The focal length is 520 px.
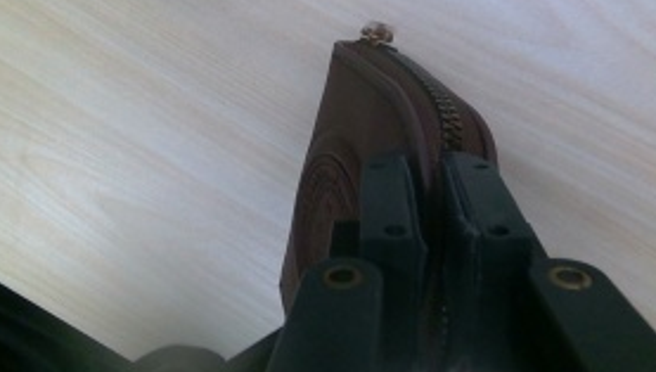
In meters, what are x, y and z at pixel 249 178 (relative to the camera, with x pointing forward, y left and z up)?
(0.233, 0.034, 0.003)

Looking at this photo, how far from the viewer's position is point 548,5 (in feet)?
0.612

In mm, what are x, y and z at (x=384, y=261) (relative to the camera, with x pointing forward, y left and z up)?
(79, -9, -12)

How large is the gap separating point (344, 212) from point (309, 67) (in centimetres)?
7.9

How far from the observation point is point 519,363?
0.247 ft

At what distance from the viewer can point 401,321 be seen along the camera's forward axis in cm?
8.0

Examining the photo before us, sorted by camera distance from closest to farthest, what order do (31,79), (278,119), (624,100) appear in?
(624,100)
(278,119)
(31,79)

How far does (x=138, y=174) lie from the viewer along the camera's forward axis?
0.802ft

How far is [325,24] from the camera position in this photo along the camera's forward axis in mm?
207

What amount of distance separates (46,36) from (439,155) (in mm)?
193

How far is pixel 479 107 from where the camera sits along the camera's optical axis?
8.00 inches

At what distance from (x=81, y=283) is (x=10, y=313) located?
90 millimetres

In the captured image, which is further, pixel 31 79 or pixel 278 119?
pixel 31 79

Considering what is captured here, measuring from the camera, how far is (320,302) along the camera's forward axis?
68mm

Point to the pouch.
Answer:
(351,174)

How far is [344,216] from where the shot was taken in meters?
0.159

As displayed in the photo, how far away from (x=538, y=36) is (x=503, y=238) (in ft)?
0.469

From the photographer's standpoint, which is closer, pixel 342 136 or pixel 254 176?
pixel 342 136
